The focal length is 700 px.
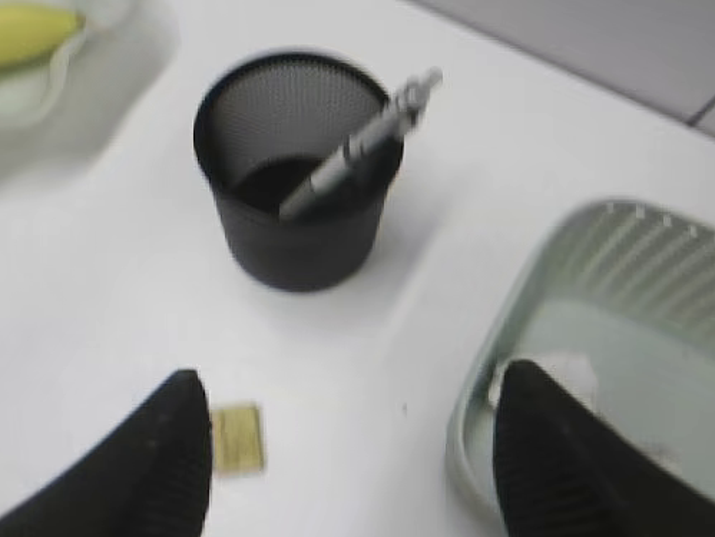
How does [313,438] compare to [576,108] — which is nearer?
[313,438]

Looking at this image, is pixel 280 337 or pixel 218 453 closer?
pixel 218 453

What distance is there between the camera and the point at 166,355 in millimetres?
338

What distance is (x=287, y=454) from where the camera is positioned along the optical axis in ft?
1.076

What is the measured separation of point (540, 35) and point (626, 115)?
6.8 centimetres

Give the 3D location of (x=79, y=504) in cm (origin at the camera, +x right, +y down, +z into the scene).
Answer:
(-3.0, 2.6, 7.8)

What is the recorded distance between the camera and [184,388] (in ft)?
0.351

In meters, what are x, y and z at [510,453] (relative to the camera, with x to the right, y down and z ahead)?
(0.024, 0.029, 0.112)

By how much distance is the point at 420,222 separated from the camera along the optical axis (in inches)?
14.49

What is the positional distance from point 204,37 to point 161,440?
1.142 ft

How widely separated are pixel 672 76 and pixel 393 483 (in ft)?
0.867

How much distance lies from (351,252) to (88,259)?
0.133m

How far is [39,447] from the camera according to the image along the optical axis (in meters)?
0.322

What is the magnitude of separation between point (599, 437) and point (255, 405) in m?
0.249

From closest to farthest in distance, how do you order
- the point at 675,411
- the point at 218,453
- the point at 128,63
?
1. the point at 218,453
2. the point at 675,411
3. the point at 128,63

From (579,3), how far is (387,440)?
247 mm

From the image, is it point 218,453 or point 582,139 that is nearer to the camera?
point 218,453

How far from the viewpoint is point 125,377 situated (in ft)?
1.095

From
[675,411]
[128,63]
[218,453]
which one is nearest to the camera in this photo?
[218,453]

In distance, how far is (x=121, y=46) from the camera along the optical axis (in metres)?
0.392

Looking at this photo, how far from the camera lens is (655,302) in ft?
1.112

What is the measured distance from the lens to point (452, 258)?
36.3 centimetres

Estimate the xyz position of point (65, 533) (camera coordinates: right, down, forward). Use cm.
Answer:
(-3.0, 2.7, 7.2)
